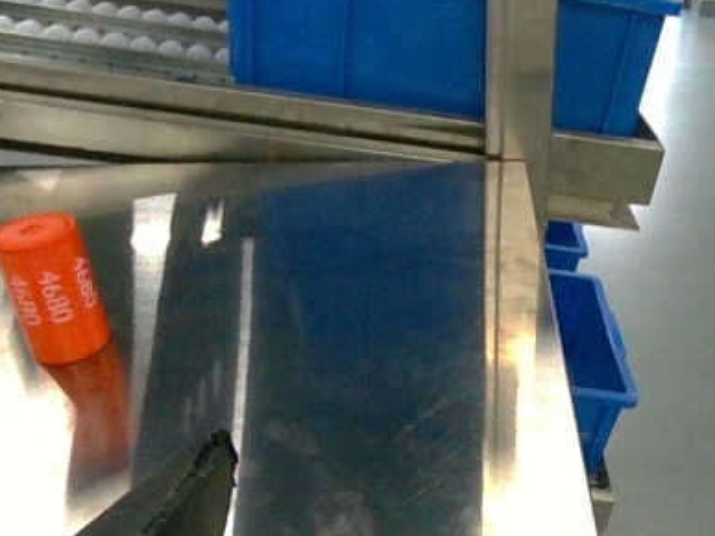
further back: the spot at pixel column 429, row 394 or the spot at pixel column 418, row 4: The spot at pixel column 418, row 4.
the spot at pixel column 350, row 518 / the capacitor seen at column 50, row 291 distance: 22.7 cm.
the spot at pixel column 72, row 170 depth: 78.1 cm.
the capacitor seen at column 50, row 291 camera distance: 45.4 cm.
